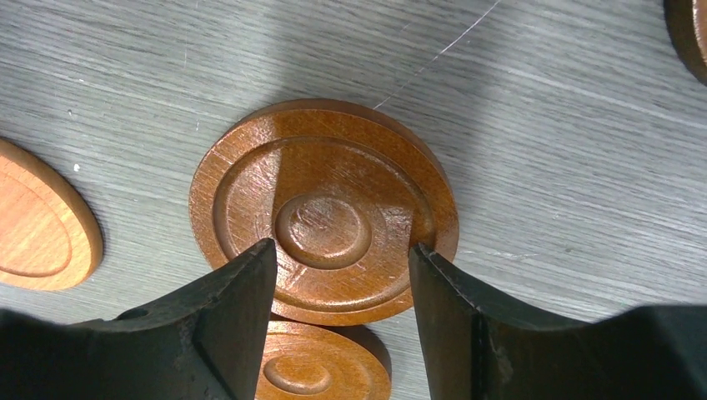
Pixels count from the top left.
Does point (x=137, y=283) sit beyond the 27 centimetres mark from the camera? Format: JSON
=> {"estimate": false}
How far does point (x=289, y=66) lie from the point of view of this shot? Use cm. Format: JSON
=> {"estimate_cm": 12.1}
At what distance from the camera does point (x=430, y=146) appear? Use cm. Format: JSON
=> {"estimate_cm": 13.2}
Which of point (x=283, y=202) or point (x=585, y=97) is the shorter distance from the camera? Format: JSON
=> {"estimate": "point (x=585, y=97)"}
